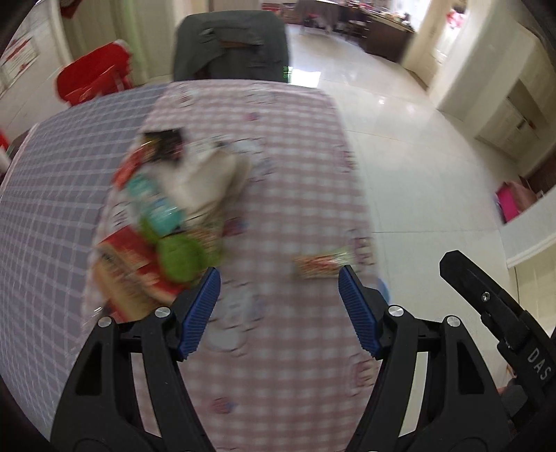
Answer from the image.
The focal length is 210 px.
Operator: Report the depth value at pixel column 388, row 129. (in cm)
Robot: 150 cm
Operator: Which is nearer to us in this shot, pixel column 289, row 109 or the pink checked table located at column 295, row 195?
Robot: The pink checked table located at column 295, row 195
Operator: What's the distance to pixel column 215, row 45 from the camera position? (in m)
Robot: 0.69 m
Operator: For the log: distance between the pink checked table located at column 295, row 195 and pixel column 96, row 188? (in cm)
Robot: 31 cm
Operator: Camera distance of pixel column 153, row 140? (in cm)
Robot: 24 cm
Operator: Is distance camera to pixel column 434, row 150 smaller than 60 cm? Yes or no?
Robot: No
